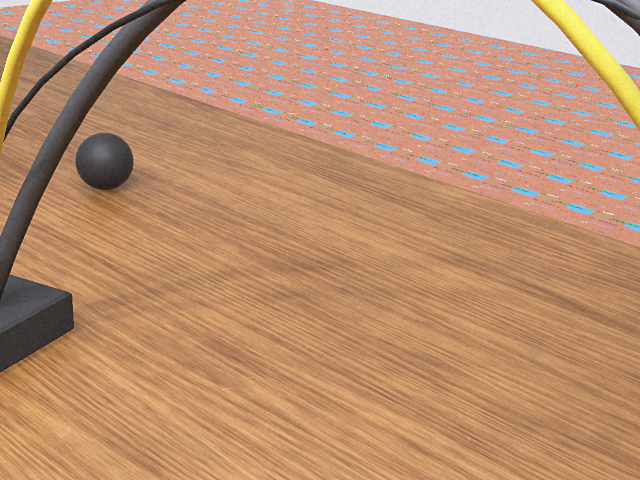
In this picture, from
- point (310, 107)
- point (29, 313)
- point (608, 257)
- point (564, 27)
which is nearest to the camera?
point (564, 27)

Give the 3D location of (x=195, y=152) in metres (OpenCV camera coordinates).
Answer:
(-0.125, -0.088, 1.014)

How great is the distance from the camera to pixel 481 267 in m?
0.779

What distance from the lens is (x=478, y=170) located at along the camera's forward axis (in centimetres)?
338.3

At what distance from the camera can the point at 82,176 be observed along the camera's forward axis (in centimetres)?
88.6

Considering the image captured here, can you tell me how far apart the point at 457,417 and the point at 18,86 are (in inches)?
32.73

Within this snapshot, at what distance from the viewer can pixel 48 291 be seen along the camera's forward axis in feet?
2.121

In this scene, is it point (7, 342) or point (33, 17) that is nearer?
point (33, 17)

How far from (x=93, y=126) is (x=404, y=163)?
2.400 m

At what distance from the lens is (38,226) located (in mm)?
820

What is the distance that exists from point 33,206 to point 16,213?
11 millimetres

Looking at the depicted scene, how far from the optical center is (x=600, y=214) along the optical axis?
304.2cm

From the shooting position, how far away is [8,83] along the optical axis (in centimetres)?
51.1

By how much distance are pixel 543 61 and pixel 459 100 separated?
38.25 inches

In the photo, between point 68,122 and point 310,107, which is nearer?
point 68,122

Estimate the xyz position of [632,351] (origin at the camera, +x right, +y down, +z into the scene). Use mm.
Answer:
(204, 73, 663)

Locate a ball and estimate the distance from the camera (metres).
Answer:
[104, 161], 0.874 metres

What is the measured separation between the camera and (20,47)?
19.49 inches
